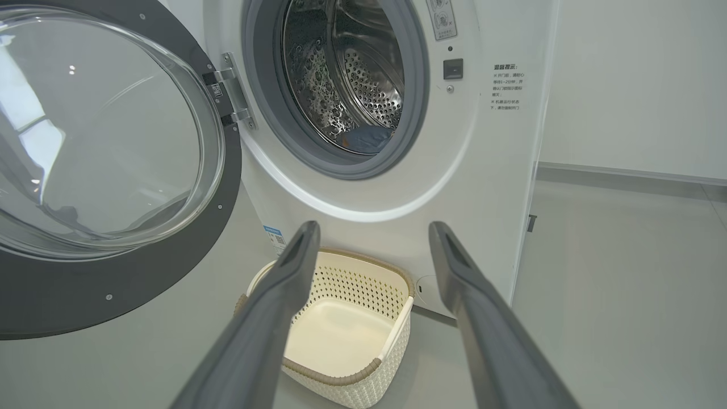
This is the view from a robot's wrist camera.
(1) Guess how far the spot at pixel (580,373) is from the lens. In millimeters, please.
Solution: About 435 millimeters
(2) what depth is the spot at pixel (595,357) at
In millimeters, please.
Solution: About 451 millimeters
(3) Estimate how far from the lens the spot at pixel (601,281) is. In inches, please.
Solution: About 22.5 inches
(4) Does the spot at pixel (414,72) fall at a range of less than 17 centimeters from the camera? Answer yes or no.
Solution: No
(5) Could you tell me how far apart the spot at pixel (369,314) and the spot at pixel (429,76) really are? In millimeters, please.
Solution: About 424 millimeters
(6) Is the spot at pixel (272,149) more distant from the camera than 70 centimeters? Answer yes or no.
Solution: No
